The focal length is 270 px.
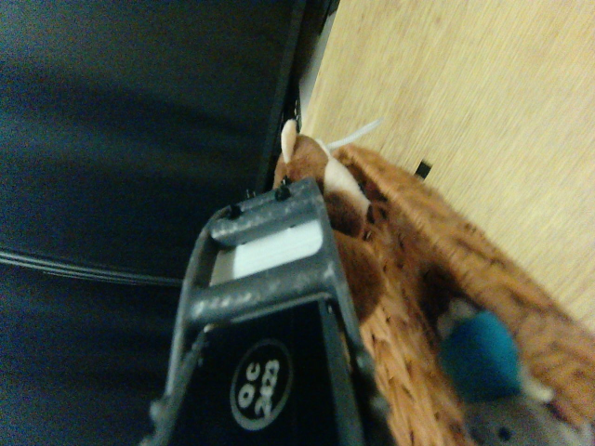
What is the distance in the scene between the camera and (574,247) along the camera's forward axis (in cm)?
11.8

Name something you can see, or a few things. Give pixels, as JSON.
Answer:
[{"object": "brown toy", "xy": [346, 233]}]

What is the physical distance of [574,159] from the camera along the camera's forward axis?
123 millimetres
